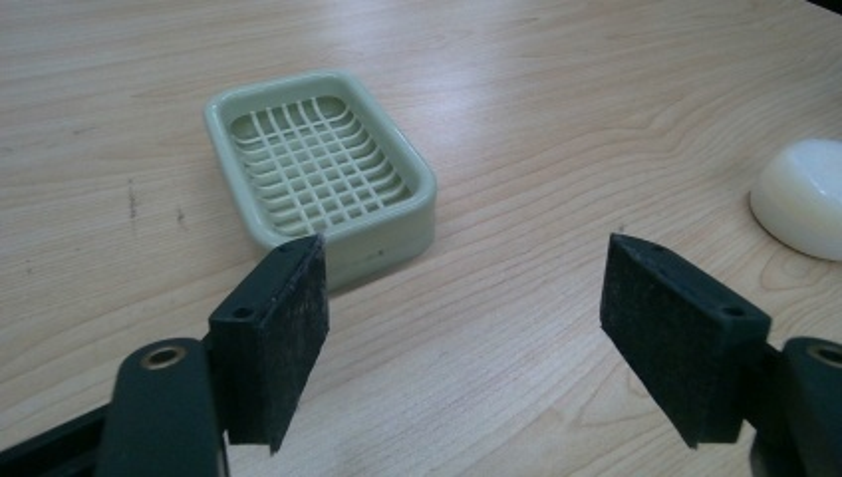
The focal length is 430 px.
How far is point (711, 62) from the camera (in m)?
0.355
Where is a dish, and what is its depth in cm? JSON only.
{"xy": [322, 165], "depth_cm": 22.4}
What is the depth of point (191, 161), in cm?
23.9
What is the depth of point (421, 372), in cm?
17.2
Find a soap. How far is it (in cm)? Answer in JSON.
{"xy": [801, 199], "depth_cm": 21.3}
